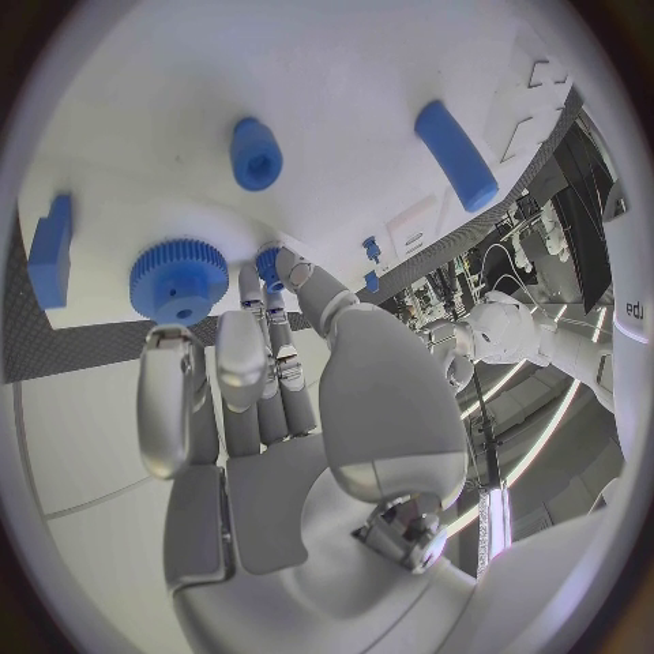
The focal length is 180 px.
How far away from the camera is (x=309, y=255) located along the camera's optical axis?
0.15 m

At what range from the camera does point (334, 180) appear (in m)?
0.08

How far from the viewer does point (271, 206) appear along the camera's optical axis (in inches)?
3.25

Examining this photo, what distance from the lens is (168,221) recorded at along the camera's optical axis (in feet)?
0.20

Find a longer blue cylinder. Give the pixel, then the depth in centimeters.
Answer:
(457, 153), 4.7 centimeters

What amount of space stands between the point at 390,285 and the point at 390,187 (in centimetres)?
38.9

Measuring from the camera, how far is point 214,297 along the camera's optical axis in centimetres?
11.0

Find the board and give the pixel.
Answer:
[354,70]

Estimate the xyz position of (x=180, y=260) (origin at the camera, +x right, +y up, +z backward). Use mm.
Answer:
(-68, 26, -72)

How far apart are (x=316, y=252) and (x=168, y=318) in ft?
0.38

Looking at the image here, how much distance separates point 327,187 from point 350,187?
1.6 cm

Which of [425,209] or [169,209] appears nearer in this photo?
[169,209]

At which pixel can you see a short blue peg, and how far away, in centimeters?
[256,153], 3.5 centimeters

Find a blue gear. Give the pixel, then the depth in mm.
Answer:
(180, 279), 79 mm

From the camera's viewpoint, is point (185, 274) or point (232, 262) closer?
point (185, 274)

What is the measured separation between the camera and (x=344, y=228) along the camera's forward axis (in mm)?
134

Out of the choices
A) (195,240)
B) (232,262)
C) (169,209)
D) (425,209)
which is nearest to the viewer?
(169,209)

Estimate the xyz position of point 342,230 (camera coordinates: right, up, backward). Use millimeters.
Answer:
(18, 61, -138)

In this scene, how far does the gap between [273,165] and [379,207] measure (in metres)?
0.11

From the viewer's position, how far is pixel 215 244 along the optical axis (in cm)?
9.1

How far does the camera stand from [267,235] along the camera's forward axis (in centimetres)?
10.7
